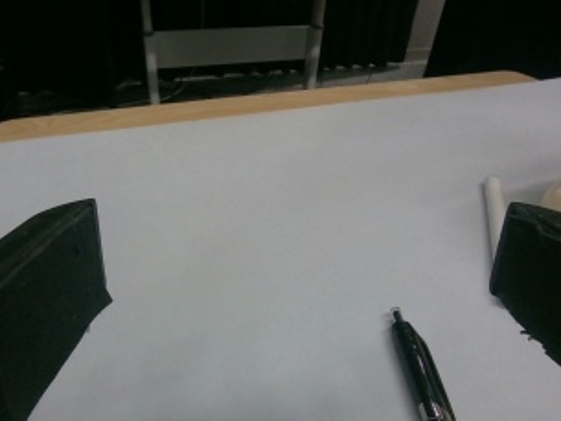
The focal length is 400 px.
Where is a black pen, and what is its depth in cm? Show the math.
Location: (431, 399)
Endpoints: (405, 371), (432, 360)
Apparent size = sqrt((432 - 405)**2 + (371 - 360)**2) = 29 px
Actual size ~ 1.4 cm
Distance = focal length * actual size / apparent size = 400 * 1.4 / 29 = 19.3 cm
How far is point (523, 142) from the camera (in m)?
0.418
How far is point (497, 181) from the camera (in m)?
0.328
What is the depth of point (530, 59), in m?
0.931
